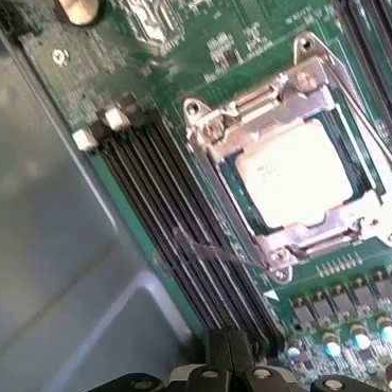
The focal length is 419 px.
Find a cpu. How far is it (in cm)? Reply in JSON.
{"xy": [296, 174], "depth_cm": 18.5}
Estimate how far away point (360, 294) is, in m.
0.201
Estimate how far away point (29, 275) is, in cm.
15.8
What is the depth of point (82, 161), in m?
0.214
